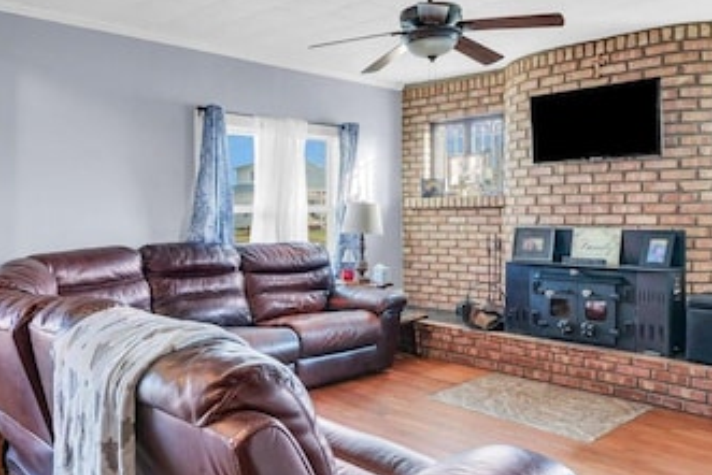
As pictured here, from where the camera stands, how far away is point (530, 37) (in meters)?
4.88

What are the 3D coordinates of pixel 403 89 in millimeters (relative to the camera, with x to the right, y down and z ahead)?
(476, -1537, 6689)

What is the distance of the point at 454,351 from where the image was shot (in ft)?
17.6

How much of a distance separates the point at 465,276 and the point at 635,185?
1843 mm

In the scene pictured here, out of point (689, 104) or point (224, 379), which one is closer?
point (224, 379)

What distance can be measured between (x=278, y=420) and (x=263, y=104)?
4.53m

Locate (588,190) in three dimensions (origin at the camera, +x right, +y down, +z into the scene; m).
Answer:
(1.77, -0.37, 5.08)

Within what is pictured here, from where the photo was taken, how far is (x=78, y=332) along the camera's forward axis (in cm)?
169

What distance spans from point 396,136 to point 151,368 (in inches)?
219

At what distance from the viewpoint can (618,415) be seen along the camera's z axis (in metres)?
4.09

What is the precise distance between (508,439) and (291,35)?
3092 millimetres

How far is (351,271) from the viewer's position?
5.91m

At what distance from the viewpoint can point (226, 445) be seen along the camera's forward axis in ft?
3.66

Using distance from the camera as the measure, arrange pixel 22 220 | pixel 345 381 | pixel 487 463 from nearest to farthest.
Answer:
pixel 487 463, pixel 22 220, pixel 345 381

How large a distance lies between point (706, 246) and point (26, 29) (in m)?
4.71

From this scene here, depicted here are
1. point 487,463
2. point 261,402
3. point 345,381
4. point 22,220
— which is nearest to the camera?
point 261,402

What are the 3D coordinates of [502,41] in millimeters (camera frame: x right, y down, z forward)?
(1105, -1498, 4964)

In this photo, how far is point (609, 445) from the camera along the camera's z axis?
360 centimetres

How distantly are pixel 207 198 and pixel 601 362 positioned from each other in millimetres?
3017

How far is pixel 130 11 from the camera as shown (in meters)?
4.16

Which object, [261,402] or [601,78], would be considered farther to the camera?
[601,78]

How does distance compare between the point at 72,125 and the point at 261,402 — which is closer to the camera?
the point at 261,402

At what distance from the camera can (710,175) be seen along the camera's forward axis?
4505 millimetres
